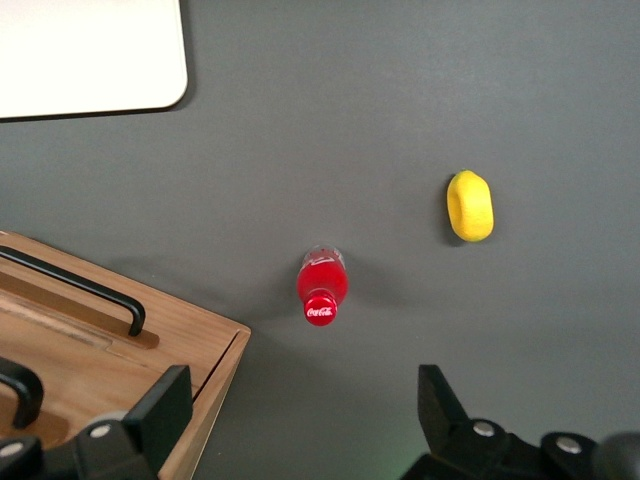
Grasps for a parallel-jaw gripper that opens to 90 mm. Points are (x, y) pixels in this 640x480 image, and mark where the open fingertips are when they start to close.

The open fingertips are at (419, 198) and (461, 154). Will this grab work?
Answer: No

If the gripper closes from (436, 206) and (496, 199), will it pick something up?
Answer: Yes

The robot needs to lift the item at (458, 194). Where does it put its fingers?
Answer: [[449, 238], [483, 173]]

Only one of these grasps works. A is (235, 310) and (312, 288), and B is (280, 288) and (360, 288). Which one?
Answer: B

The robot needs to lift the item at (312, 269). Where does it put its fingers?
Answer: [[281, 307], [358, 284]]

